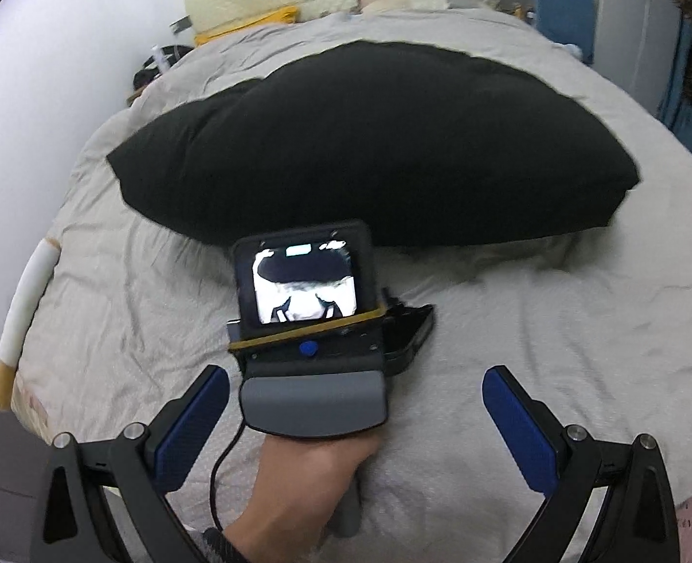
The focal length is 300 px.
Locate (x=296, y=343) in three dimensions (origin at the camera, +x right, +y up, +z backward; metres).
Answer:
(-0.027, -0.034, -0.159)

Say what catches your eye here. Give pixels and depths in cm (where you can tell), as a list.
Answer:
- white roll [25, 310]
- pale bedcover [529, 329]: 22.0 cm

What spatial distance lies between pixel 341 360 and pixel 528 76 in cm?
32.9

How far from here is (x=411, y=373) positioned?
0.739 ft

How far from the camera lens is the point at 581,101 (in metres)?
0.377

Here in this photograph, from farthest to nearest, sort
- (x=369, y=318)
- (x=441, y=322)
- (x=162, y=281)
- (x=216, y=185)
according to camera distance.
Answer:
(x=162, y=281) → (x=441, y=322) → (x=216, y=185) → (x=369, y=318)

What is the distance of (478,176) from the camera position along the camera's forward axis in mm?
178

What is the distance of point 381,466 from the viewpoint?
0.619 feet

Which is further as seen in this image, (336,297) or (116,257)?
(116,257)

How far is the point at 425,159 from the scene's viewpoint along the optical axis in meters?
0.178

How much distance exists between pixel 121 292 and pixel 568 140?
536mm

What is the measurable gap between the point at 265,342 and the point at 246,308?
22 millimetres

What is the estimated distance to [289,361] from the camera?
15.8cm

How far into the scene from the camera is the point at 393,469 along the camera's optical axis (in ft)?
0.610

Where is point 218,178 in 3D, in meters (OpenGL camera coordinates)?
(-0.096, 0.076, -0.199)

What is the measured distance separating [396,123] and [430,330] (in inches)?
6.20

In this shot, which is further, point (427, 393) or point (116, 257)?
point (116, 257)

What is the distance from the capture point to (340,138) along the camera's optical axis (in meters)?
0.181
